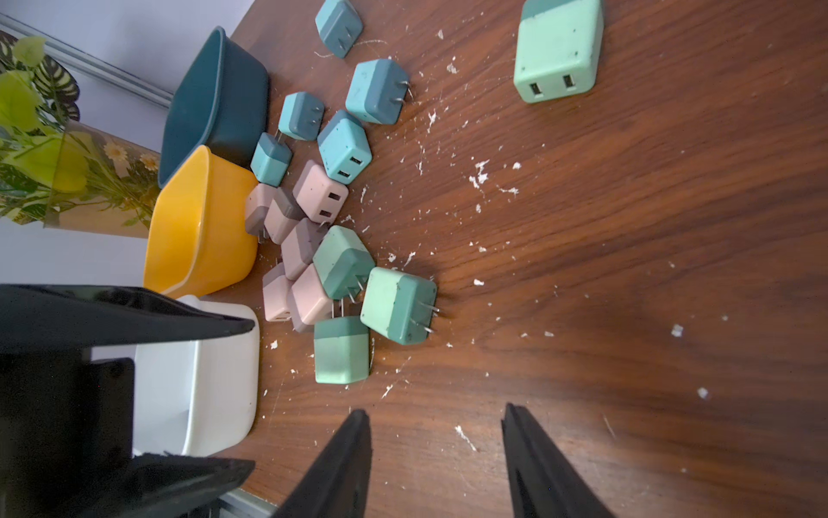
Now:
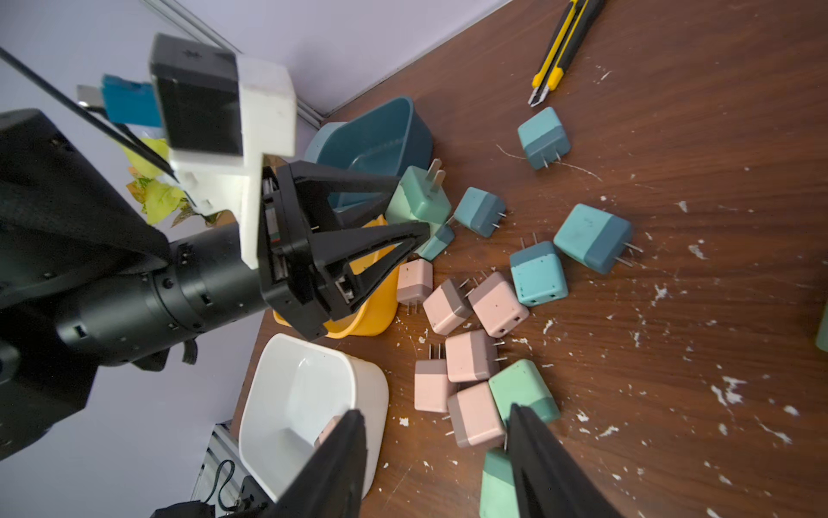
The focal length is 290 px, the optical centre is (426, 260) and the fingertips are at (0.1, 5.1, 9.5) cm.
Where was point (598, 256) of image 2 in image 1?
[373, 101]
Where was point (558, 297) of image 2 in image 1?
[364, 163]
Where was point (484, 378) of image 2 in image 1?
[309, 259]
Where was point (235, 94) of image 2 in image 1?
out of view
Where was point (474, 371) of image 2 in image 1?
[300, 257]
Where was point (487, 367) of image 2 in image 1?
[310, 248]
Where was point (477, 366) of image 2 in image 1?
[302, 250]
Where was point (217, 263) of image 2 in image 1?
out of view
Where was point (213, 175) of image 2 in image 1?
out of view
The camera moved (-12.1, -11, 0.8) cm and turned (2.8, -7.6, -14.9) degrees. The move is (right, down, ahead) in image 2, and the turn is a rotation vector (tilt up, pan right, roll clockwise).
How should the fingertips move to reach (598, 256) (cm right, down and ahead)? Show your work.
Same point in image 1: (373, 101)
Lens distortion: small
Without the rotation = (373, 101) rotated by (-2.8, 7.6, 14.9) degrees = (452, 117)
Disparity in x = 452 - 598 = -146 px
Pixels from centre = 452 - 426 = 26 px
Depth = (focal length × move right - pixels from centre × move ahead) / disparity = (290 × (-12.1) - 26 × 0.8) / (-146) = (-3509 - 20.8) / (-146) = -3529.8 / (-146) = 24.2 cm
Right of the camera = (x - centre x) × depth / focal length = (598 - 426) × 24.2 / 290 = 14.4 cm
Down from the camera = (y - centre y) × depth / focal length = (256 - 260) × 24.2 / 290 = -0.3 cm
Offset = (right, down, depth) - fingertips = (14.4, -0.3, 24.2) - (0.1, 5.1, 9.5) = (14.3, -5.4, 14.7) cm
Would the fingertips close on that exact spot? no
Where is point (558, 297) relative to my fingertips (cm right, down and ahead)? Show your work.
Same point in image 1: (364, 163)
Lens distortion: small
Without the rotation = (364, 163) rotated by (-2.8, 7.6, 14.9) degrees = (428, 172)
Disparity in x = 428 - 558 = -130 px
Pixels from centre = 428 - 426 = 2 px
Depth = (focal length × move right - pixels from centre × move ahead) / disparity = (290 × (-12.1) - 2 × 0.8) / (-130) = (-3509 - 1.6) / (-130) = -3510.6 / (-130) = 27.0 cm
Right of the camera ≈ 12.2 cm
Down from the camera ≈ 3.2 cm
Offset = (right, down, depth) - fingertips = (12.2, 3.2, 27.0) - (0.1, 5.1, 9.5) = (12.1, -1.9, 17.5) cm
Would the fingertips close on that exact spot? no
